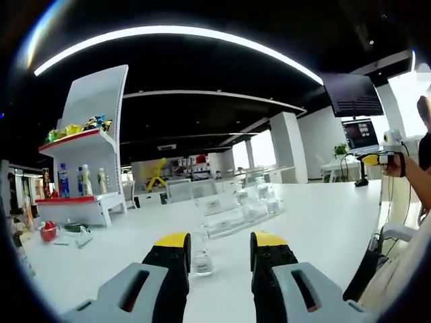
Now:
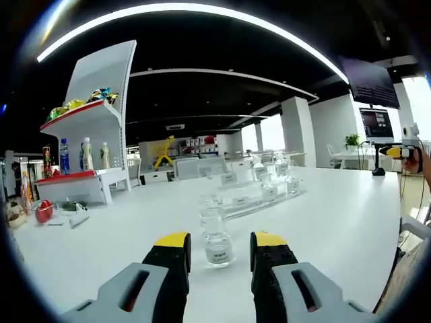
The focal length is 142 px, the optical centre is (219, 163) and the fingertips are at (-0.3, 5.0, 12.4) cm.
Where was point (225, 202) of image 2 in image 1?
[210, 225]
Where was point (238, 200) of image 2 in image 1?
[221, 223]
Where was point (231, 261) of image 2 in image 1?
[212, 271]
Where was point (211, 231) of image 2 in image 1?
[195, 249]
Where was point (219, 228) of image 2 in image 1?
[201, 247]
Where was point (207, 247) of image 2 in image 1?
[193, 261]
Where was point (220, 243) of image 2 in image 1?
[202, 258]
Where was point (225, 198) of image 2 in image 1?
[210, 222]
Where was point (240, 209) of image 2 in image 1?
[222, 231]
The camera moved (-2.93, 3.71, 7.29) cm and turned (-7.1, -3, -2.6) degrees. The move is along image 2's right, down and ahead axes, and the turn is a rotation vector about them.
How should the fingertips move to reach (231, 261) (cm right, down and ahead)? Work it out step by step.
Match in image 1: (212, 271)
Lens distortion: too large to triangulate
Depth ≈ 19.2 cm
Right of the camera ≈ 1.9 cm
Down from the camera ≈ 15.9 cm
From the fingertips = (right, down, depth) - fingertips = (1.9, 15.9, 19.2) - (-0.3, 5.0, 12.4) = (2.2, 10.9, 6.8) cm
Is that point where the fingertips would close? no
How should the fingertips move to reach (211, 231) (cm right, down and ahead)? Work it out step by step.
Match in image 1: (195, 249)
Lens distortion: too large to triangulate
Depth ≈ 17.9 cm
Right of the camera ≈ -1.2 cm
Down from the camera ≈ 9.2 cm
From the fingertips = (right, down, depth) - fingertips = (-1.2, 9.2, 17.9) - (-0.3, 5.0, 12.4) = (-0.9, 4.2, 5.5) cm
Is that point where the fingertips would close? no
